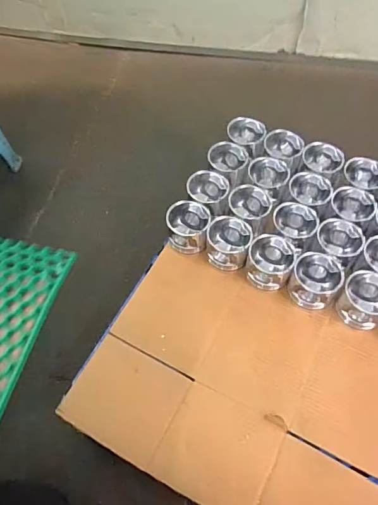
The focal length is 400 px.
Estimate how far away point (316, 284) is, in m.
0.780
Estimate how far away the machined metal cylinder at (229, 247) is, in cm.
86.9
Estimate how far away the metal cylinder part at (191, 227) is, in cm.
88.9
